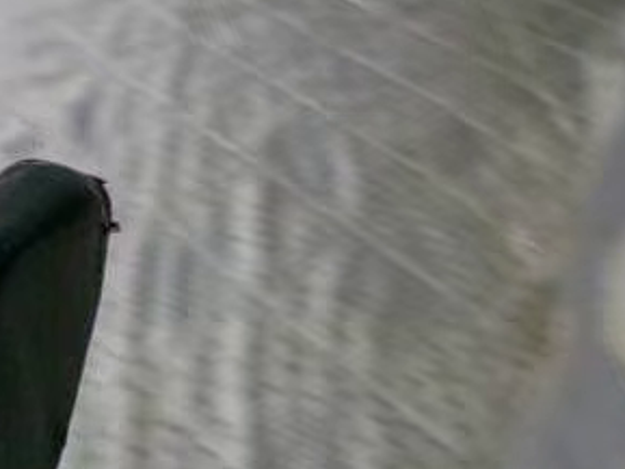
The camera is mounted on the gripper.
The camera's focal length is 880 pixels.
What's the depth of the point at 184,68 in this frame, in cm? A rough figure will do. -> It's roughly 76 cm from the lens.
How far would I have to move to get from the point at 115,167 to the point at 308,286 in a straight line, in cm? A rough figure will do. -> Roughly 18 cm in a straight line.
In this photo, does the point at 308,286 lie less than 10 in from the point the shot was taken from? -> no
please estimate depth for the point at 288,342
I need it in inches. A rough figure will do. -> The camera is 22 in from the point at 288,342.
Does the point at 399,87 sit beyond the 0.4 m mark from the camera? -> yes
